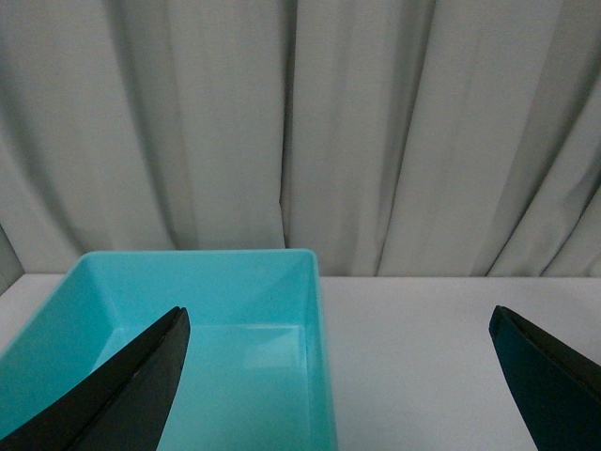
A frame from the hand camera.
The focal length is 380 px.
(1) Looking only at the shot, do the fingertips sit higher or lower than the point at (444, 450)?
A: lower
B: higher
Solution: B: higher
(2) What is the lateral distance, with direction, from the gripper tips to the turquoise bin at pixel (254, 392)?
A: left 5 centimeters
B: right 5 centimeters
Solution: A: left 5 centimeters
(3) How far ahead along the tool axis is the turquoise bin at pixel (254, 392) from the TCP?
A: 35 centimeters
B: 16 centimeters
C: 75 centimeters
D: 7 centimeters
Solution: B: 16 centimeters
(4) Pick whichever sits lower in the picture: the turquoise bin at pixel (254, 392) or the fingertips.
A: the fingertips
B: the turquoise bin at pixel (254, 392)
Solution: B: the turquoise bin at pixel (254, 392)
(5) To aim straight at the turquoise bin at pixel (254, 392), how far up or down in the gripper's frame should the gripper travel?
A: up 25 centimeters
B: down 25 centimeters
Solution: B: down 25 centimeters
